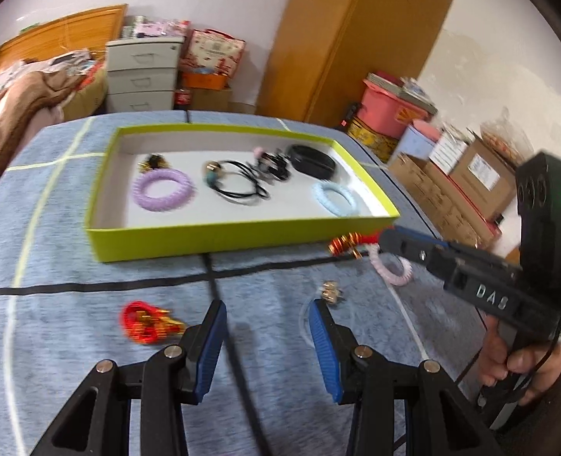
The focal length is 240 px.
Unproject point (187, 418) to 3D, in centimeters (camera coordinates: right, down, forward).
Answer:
(-4.8, 9.9, 8.7)

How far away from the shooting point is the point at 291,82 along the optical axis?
3.678ft

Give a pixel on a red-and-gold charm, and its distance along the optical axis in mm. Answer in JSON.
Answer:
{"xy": [146, 322], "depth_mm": 107}

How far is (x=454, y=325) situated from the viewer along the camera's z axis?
19.4 cm

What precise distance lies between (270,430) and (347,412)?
0.172 ft

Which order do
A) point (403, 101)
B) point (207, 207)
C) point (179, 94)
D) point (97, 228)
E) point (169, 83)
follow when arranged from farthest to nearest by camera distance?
1. point (179, 94)
2. point (169, 83)
3. point (403, 101)
4. point (207, 207)
5. point (97, 228)

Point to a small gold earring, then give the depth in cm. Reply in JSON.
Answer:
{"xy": [330, 291], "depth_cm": 16.1}

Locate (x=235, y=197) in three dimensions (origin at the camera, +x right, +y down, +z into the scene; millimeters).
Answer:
(-39, -27, 205)

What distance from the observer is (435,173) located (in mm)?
786

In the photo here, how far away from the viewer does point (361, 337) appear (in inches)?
6.14

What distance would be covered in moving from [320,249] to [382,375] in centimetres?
14.5

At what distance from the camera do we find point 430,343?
0.557ft

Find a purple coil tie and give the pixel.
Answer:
[161,189]

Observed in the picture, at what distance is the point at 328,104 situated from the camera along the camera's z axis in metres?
1.008

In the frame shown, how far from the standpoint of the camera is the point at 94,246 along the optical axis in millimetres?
116

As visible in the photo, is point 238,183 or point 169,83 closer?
point 238,183

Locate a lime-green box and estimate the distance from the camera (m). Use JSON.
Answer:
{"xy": [200, 238], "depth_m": 0.148}

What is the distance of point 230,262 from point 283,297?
4.5cm

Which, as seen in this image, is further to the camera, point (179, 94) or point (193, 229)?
point (179, 94)

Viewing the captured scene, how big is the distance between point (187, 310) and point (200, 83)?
5.002ft

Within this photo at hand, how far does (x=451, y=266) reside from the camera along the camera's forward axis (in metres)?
0.106
